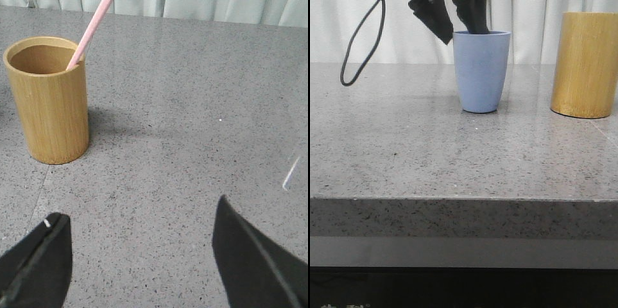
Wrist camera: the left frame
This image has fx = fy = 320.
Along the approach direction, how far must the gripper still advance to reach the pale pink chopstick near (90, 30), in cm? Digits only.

21.2

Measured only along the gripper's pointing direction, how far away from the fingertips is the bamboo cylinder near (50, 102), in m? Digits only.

0.223

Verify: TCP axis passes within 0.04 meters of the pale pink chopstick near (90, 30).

No

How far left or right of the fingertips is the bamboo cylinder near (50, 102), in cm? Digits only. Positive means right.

-9.2

